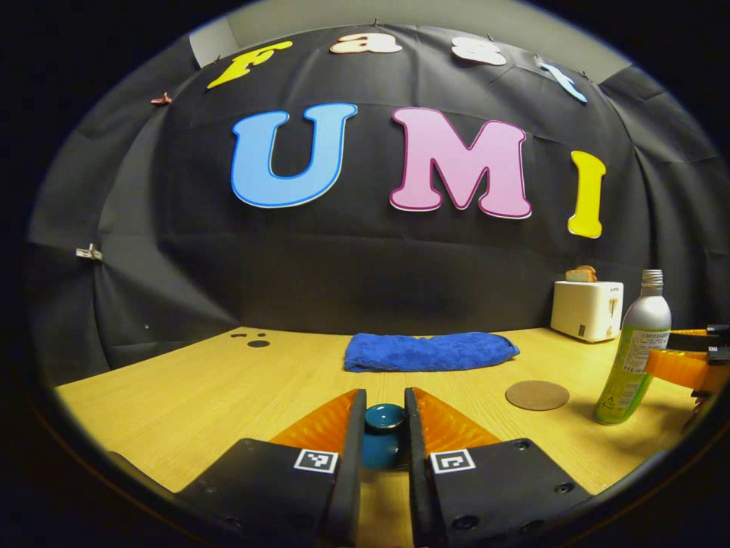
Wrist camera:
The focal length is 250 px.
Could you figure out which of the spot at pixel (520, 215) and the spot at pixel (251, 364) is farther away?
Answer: The spot at pixel (520, 215)
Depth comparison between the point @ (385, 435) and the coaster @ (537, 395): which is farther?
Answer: The coaster
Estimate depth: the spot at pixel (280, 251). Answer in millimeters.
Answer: Approximately 575mm
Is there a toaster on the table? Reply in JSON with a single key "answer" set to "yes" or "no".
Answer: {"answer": "yes"}
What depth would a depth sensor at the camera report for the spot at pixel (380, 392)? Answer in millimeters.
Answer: Approximately 323mm
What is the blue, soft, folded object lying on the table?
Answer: A folded towel
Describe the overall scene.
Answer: A gripper with black and orange fingers reaches over a light wooden table that holds several household items. Behind the table hangs a dark cloth backdrop decorated with large colourful letters. The view is through a wide fisheye lens with dark corners.
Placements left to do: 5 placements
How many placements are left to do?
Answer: There are 5 placements left to do.
